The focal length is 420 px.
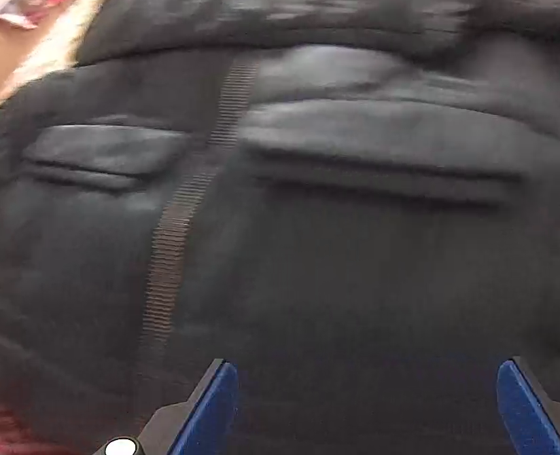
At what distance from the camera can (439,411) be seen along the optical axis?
15.5 centimetres

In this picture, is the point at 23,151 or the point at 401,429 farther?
the point at 23,151

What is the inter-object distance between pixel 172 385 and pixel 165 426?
0.133m

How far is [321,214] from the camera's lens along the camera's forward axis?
20.0 centimetres

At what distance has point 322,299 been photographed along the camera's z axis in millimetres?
185

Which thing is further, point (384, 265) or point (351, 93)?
point (351, 93)

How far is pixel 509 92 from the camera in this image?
207 mm

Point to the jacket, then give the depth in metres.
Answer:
(342,237), 0.192 metres

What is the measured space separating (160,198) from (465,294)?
0.592ft

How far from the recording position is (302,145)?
209 millimetres

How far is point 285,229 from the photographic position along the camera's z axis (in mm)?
204

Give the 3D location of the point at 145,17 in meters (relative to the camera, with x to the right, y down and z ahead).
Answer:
(-0.130, -0.189, 0.335)

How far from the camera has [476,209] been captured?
175 millimetres

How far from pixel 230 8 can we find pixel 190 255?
20.2 cm

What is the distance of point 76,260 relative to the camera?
9.67 inches

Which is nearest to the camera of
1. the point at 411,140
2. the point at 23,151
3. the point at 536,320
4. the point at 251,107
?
the point at 536,320

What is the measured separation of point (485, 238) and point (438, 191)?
0.030 m

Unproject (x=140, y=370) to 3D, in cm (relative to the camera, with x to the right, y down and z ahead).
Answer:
(-7.9, 7.5, 21.2)
